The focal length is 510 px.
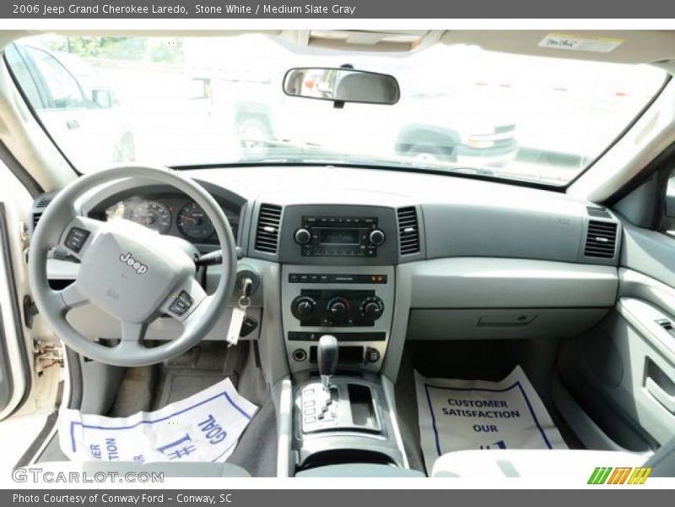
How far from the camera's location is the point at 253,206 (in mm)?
2223

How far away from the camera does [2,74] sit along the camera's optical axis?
1849mm

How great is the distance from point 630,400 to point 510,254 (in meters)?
0.85

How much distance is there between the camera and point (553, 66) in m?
3.15

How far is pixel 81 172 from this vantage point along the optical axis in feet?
7.88

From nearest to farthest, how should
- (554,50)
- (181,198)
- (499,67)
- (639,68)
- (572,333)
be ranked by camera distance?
(554,50) < (639,68) < (181,198) < (572,333) < (499,67)

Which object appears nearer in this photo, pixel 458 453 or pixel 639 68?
pixel 458 453

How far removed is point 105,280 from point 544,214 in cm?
194

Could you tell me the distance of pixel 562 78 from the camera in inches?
151

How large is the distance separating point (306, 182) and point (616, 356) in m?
1.72

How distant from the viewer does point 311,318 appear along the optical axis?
224 centimetres

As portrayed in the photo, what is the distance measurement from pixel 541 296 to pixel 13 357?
2.46 metres

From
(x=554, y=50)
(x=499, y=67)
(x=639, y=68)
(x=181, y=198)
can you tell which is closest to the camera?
(x=554, y=50)

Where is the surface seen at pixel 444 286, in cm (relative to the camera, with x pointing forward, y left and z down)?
(234, -50, 15)

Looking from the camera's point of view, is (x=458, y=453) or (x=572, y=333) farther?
(x=572, y=333)

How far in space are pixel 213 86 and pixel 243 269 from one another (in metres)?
2.14

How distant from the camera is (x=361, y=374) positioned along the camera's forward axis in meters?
2.34

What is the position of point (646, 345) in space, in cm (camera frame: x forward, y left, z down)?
(222, -136, 40)

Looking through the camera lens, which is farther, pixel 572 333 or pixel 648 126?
pixel 572 333

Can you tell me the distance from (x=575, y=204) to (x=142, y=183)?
6.66 ft

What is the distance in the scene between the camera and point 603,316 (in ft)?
8.30

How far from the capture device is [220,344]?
2.87m

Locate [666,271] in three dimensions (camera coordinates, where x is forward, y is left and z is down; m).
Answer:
(2.24, -1.45, 0.08)
